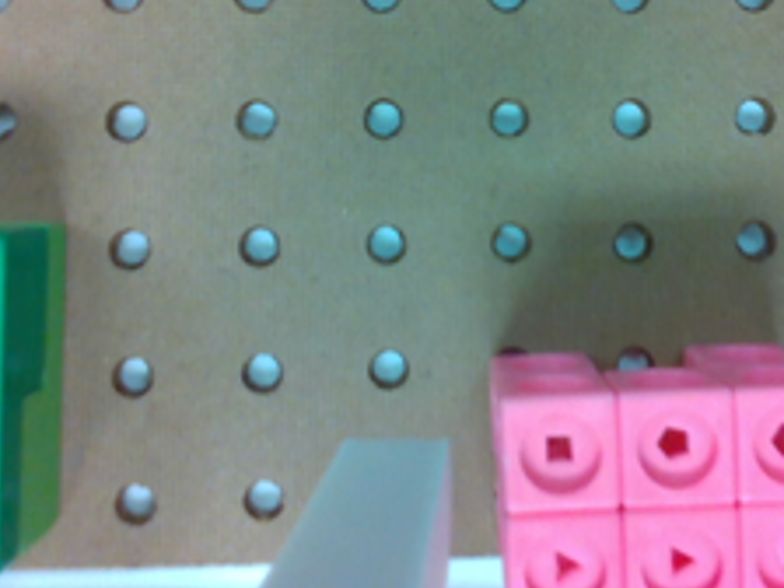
Find the distance between the pink block at pixel (673, 411) and the camera. Answer in a sentence.
It's 0.180 metres away.
For a two-finger grasp, how wide is the pink block at pixel (673, 411)? Answer in a sentence.
I'd put it at 0.019 metres.
